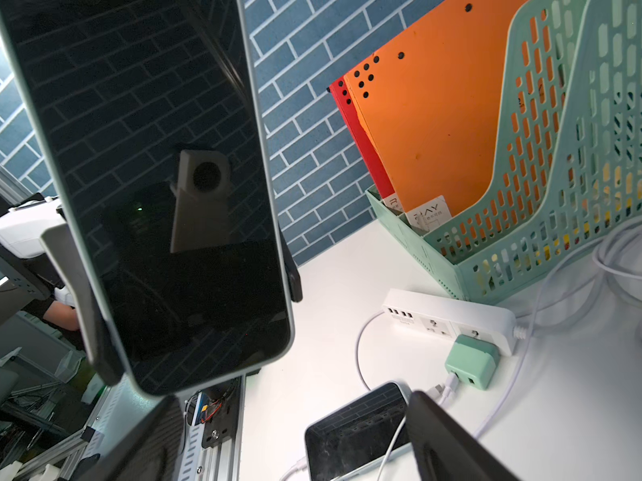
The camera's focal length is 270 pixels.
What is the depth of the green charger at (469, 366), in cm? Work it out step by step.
Real size ≈ 4.9 cm
Edge pixels: (463, 381), (482, 340)
Size in the image = √((482 - 463)² + (381 - 340)²) = 45 px
Distance = focal length × real size / size in the image = 270 × 4.9 / 45 = 29.4 cm
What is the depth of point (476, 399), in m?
0.297
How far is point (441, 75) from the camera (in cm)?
36.6
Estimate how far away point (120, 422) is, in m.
0.647
